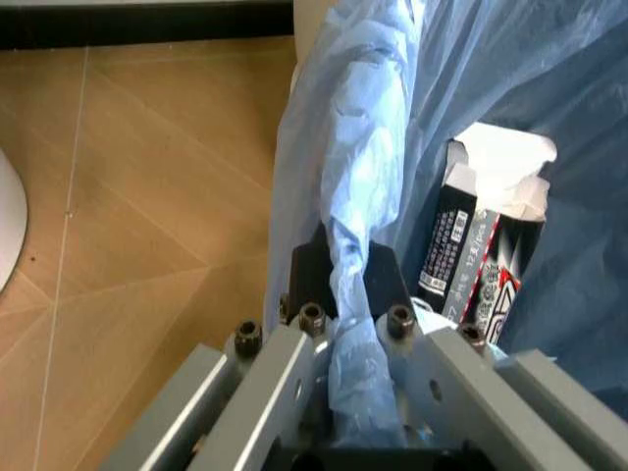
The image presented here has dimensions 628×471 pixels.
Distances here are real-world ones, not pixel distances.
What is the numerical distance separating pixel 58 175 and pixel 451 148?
592 millimetres

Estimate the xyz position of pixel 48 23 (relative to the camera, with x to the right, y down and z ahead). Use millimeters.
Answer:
(-503, -309, 605)

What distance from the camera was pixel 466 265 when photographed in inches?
7.74

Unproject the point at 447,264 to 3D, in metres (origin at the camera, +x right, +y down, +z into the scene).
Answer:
(0.089, 0.013, 0.202)

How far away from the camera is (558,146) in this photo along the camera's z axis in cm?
18.7

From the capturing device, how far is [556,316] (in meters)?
0.203

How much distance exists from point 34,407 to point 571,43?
557 mm

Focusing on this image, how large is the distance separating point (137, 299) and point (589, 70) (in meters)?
0.497

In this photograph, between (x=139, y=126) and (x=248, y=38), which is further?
(x=248, y=38)

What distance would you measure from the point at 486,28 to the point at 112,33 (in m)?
0.731

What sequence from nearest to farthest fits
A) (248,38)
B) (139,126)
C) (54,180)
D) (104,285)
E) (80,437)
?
(80,437)
(104,285)
(54,180)
(139,126)
(248,38)

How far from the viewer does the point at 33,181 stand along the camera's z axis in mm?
500

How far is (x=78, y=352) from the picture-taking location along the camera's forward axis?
0.405 m

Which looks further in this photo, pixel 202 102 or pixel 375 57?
pixel 202 102

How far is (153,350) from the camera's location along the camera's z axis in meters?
0.418

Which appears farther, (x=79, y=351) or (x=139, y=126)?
(x=139, y=126)

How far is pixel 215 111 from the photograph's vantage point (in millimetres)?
618

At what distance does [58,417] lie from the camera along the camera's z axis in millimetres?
372

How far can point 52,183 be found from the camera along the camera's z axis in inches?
19.80

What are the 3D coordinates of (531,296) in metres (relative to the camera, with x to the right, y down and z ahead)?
(0.151, 0.031, 0.212)

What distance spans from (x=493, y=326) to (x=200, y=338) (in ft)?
1.176

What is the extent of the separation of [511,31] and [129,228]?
0.509 m

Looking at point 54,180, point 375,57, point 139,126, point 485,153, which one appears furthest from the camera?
point 139,126
